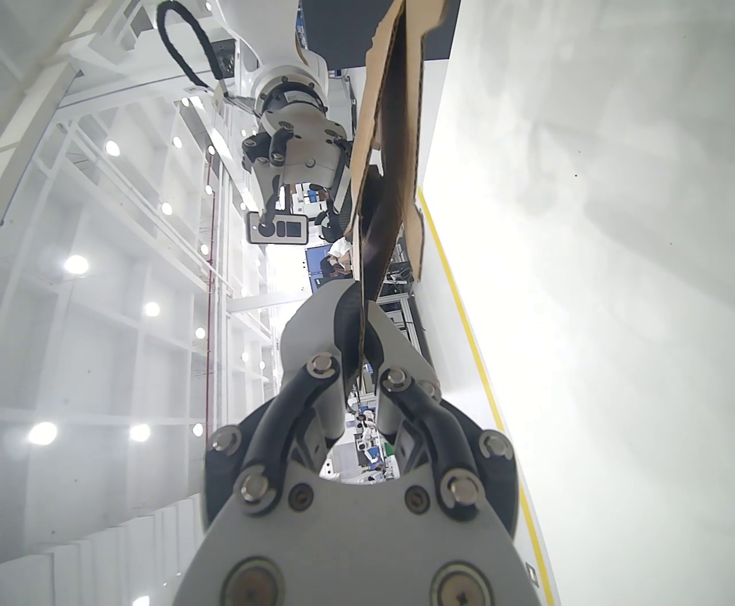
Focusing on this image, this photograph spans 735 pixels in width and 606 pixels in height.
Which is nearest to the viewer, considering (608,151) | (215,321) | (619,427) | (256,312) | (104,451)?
(608,151)

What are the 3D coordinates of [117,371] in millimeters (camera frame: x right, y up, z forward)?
(-4513, -1201, 4905)

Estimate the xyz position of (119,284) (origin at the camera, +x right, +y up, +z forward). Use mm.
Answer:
(-4767, 436, 5242)

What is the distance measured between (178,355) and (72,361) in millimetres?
1920

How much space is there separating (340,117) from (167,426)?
727.5 centimetres

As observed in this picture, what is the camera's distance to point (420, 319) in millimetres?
3316

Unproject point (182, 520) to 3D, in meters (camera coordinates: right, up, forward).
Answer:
(-3.123, -3.790, 4.566)

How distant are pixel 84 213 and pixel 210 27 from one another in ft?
15.144

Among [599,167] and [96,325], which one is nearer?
[599,167]

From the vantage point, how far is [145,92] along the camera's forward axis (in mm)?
5037

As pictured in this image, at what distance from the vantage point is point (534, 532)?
1.618 m

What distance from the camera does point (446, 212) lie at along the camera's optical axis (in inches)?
22.70

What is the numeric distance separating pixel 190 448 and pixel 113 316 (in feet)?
10.654

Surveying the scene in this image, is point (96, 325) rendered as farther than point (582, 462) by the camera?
Yes

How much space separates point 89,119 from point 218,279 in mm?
4038

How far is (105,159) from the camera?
5027mm

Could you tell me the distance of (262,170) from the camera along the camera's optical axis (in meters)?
0.220

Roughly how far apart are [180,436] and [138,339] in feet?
7.372

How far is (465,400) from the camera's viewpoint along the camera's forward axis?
2349 mm

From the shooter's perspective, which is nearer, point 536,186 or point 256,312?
point 536,186

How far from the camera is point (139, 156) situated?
19.219 ft

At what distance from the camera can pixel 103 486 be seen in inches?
169.57

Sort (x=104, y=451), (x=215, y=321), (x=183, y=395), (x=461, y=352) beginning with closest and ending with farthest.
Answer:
(x=461, y=352), (x=104, y=451), (x=183, y=395), (x=215, y=321)
